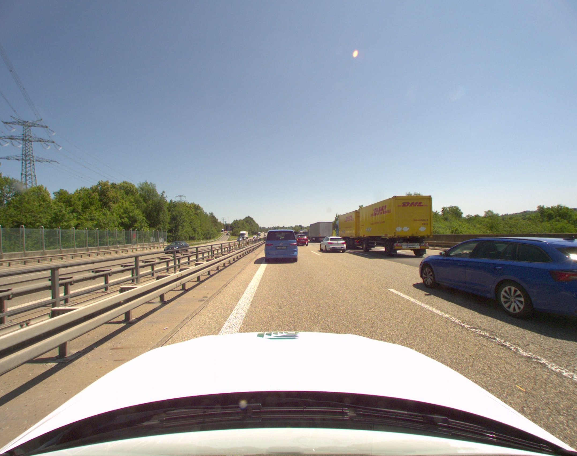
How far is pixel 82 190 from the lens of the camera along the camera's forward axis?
214 feet

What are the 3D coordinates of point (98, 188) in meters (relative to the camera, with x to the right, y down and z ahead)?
(-42.37, -8.57, 55.30)

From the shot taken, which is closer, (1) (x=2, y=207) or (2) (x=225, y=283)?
(2) (x=225, y=283)

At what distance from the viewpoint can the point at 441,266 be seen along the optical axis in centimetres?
702

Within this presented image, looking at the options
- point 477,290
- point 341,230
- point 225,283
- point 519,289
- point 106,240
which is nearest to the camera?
point 519,289

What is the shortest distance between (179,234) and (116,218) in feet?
84.0

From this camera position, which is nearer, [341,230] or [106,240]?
[341,230]

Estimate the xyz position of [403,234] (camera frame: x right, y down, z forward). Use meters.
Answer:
(7.46, 0.42, 17.44)

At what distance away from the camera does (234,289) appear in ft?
24.5

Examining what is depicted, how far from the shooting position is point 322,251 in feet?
79.8

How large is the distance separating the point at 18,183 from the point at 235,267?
52.4 m

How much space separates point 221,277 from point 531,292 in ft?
25.7

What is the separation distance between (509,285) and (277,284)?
18.0ft

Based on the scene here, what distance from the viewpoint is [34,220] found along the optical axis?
1732 inches

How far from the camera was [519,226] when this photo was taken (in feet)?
182

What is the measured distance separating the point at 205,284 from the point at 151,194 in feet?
176

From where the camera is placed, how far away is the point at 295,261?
46.4 feet

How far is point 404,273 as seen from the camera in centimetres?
1023

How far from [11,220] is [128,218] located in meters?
16.7

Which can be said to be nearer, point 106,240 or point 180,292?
point 180,292

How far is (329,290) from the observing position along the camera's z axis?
727cm

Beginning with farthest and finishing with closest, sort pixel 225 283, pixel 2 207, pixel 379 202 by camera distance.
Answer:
pixel 2 207 > pixel 379 202 > pixel 225 283

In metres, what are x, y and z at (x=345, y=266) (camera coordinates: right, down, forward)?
(2.75, 1.86, 12.87)
